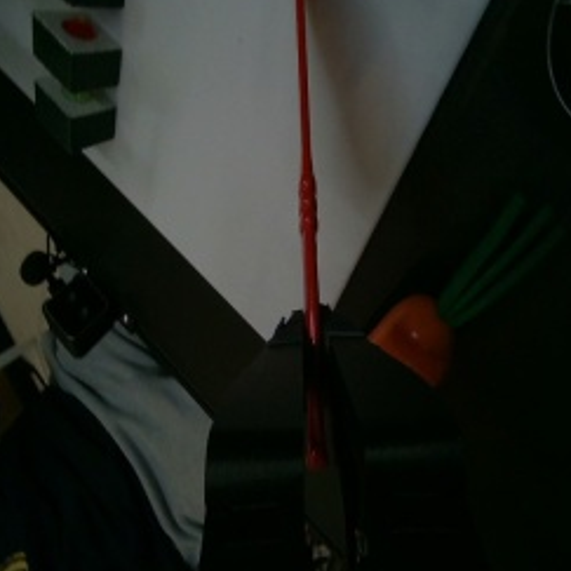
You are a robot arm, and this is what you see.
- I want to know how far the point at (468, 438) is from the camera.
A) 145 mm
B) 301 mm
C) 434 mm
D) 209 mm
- D
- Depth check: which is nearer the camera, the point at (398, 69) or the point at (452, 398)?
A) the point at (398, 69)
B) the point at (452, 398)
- A
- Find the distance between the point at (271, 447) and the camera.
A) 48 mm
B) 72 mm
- B
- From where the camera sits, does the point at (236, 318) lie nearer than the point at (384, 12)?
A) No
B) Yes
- A
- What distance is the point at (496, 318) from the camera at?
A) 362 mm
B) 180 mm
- B
